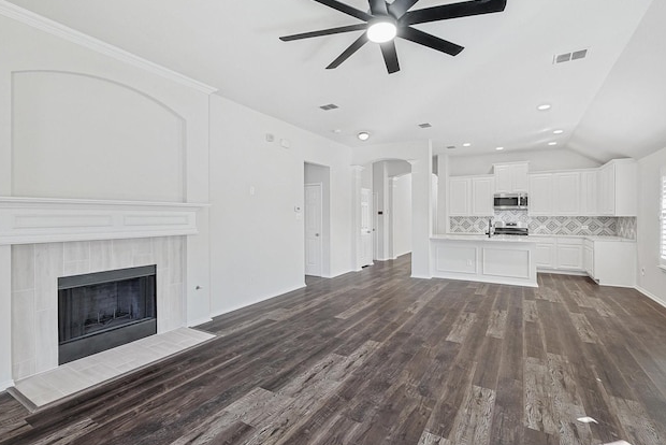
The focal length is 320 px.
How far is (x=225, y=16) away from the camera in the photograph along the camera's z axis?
2742 millimetres

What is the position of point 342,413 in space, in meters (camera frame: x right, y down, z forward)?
(0.07, 1.38, 2.29)

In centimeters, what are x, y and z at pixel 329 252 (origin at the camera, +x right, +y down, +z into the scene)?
(-9, 66, 703)

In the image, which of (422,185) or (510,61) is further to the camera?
(422,185)

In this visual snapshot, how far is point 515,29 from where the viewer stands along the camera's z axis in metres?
3.09

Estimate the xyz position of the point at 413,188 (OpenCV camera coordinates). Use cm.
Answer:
(177, -75, 706)

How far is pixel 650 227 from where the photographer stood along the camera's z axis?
18.0ft

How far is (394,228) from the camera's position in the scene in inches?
403

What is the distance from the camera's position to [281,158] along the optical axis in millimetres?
5572

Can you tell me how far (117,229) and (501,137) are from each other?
6989 millimetres

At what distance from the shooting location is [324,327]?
3.99 meters

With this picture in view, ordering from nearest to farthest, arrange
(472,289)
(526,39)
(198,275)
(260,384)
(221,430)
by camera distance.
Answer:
(221,430) < (260,384) < (526,39) < (198,275) < (472,289)

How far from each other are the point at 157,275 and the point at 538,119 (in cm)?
645

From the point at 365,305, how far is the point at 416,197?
3091 mm

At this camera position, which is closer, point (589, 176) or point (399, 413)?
point (399, 413)

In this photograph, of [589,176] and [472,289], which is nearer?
[472,289]

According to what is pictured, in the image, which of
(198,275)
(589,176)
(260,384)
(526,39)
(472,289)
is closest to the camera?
(260,384)

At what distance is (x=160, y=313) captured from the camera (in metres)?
3.79

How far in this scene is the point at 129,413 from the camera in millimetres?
2281

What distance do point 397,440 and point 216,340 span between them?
234cm

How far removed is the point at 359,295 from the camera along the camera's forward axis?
5540 millimetres

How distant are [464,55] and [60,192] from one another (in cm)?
436

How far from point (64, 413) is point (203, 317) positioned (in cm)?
190
